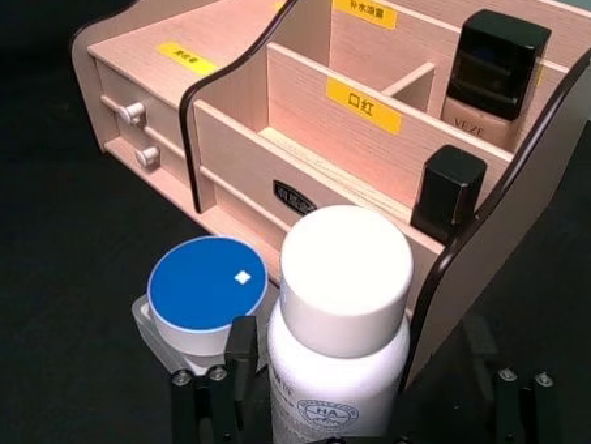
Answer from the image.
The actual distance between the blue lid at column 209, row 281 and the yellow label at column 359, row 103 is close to 0.118 meters.
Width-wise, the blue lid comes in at 0.053 meters.
